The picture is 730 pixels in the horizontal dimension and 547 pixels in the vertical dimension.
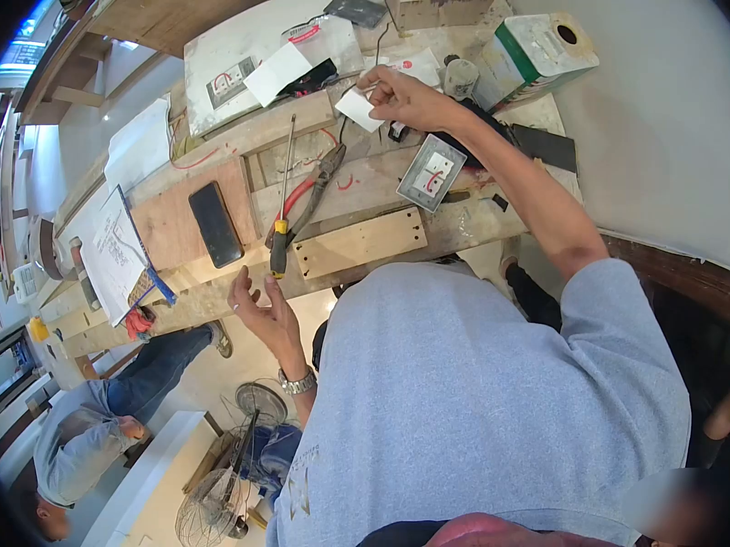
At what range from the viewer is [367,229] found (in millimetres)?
533

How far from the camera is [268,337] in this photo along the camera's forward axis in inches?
16.31

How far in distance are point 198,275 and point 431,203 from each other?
0.549 m

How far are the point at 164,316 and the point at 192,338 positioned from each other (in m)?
0.928

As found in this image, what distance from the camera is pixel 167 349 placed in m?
1.291

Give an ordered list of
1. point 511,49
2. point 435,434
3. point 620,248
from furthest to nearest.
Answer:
point 620,248 > point 511,49 > point 435,434

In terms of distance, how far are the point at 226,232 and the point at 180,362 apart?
1249 mm

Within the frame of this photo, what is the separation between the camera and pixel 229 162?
0.462 m

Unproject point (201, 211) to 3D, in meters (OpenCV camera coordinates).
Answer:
(-0.338, -0.126, 0.495)

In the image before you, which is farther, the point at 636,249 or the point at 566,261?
the point at 636,249

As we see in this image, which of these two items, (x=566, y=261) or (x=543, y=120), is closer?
(x=566, y=261)

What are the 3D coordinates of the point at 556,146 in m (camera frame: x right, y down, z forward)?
(0.399, -0.268, 0.443)

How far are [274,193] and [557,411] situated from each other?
52.9cm

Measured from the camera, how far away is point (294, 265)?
1.870 ft

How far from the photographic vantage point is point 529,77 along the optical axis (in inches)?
10.60

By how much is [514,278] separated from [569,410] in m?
1.444

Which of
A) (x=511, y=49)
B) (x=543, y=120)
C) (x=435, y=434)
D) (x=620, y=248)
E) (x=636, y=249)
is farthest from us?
(x=543, y=120)

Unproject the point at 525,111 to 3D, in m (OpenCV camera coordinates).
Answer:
(0.339, -0.347, 0.452)

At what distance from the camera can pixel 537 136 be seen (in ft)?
1.504

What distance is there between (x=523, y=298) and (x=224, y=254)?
4.700 feet

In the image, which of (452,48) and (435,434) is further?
(452,48)

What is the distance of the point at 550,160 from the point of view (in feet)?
1.455

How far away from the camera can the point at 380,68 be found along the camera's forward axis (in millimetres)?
321
